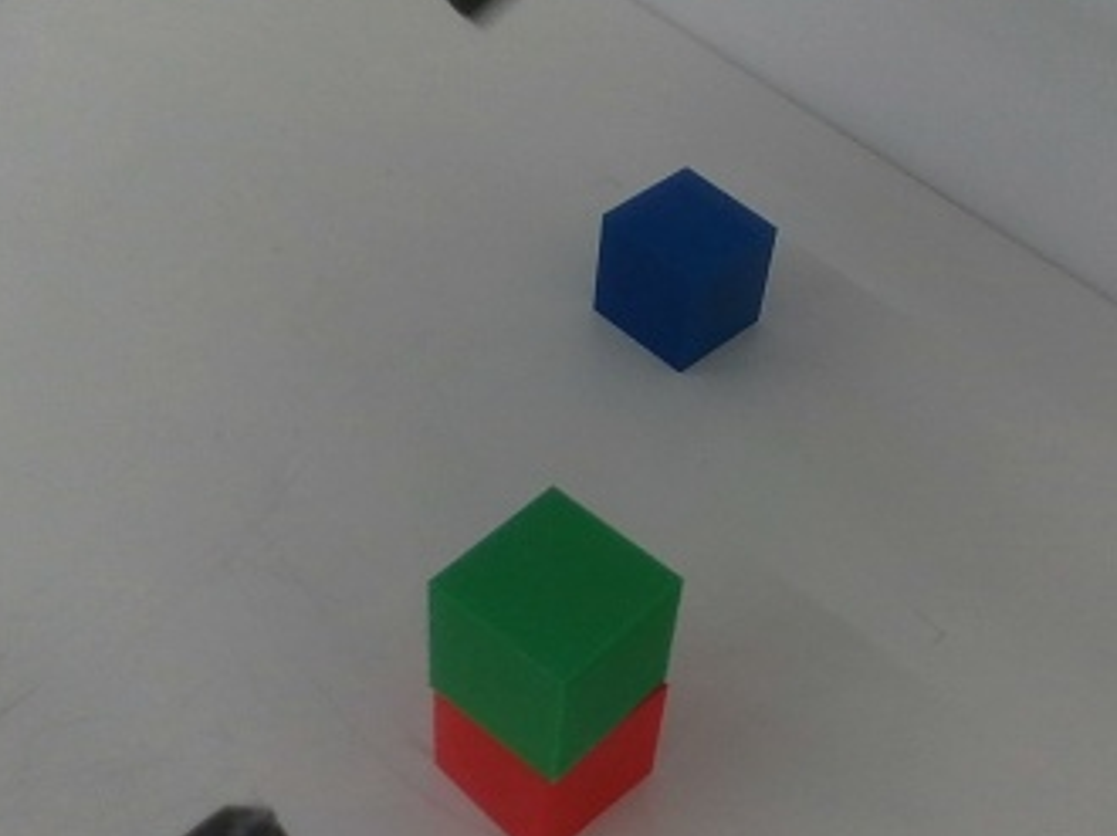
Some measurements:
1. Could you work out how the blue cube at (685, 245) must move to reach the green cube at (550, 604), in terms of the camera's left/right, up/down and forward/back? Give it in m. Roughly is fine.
Left 0.04 m; down 0.13 m; back 0.18 m
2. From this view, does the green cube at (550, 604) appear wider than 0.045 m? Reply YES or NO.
YES
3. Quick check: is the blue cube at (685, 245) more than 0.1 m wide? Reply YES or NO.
NO
